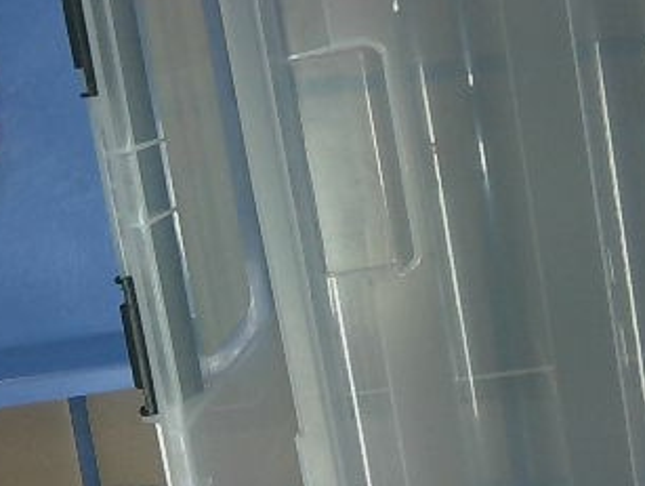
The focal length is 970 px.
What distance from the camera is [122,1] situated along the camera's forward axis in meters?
0.35

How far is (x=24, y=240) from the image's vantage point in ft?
1.78

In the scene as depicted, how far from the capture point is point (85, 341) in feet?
1.81

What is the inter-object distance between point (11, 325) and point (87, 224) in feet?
0.24

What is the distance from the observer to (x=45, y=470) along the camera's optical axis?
57.3cm

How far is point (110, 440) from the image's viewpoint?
566mm

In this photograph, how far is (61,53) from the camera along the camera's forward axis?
20.35 inches

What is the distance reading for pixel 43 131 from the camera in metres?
0.53

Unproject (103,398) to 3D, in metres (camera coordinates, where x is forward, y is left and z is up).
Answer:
(0.559, 0.121, -0.086)

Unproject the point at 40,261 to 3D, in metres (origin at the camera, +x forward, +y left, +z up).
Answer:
(0.545, 0.153, -0.010)

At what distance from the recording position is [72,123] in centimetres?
52.5

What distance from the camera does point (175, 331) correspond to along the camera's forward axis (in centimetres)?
36.7

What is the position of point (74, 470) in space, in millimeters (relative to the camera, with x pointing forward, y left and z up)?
(572, 139, -127)
